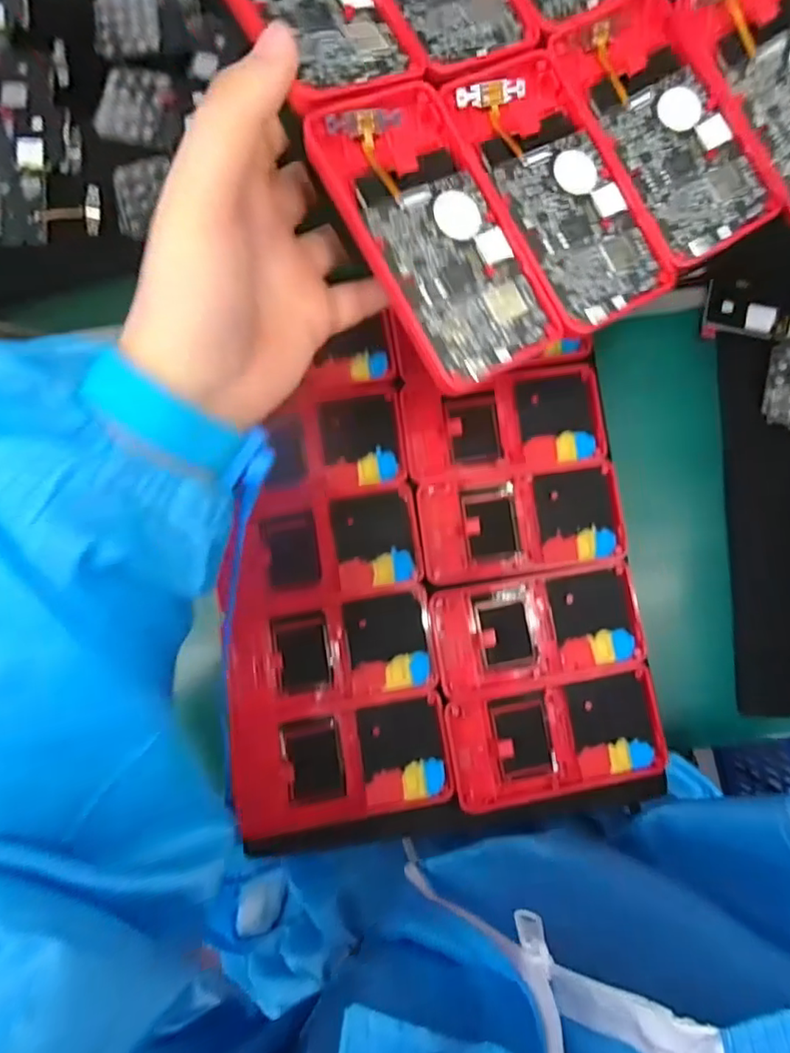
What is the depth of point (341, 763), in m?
0.330
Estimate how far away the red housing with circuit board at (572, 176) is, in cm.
26.3
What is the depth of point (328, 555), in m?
0.347
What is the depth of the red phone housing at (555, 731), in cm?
34.0
